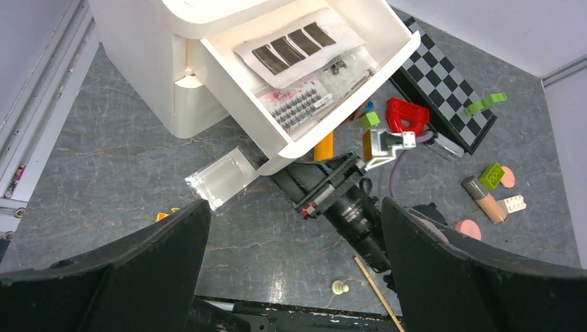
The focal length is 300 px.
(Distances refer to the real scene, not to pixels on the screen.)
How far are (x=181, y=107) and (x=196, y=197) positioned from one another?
0.139 m

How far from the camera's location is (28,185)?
0.378 metres

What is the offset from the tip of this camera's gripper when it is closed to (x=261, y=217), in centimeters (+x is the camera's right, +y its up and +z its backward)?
(-5.5, -6.0, -31.7)

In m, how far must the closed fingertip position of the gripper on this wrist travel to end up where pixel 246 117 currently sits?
0.172

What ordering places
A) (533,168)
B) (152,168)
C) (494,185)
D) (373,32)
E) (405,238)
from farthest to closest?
1. (533,168)
2. (494,185)
3. (152,168)
4. (373,32)
5. (405,238)

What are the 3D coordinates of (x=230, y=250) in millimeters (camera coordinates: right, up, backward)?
(-99, -121, -436)

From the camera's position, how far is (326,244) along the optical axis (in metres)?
0.493

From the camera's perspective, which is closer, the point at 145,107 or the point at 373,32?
the point at 373,32

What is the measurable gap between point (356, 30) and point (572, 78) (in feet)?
2.835

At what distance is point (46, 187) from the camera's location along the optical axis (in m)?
0.377

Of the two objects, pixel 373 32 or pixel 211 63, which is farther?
pixel 373 32

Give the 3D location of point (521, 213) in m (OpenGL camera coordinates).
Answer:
(0.525, -0.109, -0.695)

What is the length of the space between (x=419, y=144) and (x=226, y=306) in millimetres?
487

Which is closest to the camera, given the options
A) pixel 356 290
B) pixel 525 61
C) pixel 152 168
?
pixel 152 168

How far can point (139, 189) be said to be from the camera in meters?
0.416

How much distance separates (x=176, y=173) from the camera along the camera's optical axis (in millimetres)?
440

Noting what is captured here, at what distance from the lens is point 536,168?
76.8cm

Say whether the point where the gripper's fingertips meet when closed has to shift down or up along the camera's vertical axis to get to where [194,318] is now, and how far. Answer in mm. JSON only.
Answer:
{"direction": "down", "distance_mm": 124}

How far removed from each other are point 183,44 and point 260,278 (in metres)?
0.326

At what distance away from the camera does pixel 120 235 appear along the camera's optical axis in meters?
0.391

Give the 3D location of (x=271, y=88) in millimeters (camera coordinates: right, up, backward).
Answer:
(-31, 91, -347)

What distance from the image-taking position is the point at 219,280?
41.9 centimetres

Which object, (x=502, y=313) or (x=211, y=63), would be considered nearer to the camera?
(x=502, y=313)

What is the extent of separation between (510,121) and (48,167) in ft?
3.214

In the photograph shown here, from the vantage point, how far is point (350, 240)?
365 mm

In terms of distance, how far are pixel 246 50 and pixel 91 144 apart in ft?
0.846

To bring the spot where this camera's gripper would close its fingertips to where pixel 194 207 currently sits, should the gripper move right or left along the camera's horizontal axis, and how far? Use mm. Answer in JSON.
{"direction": "left", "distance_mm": 42}
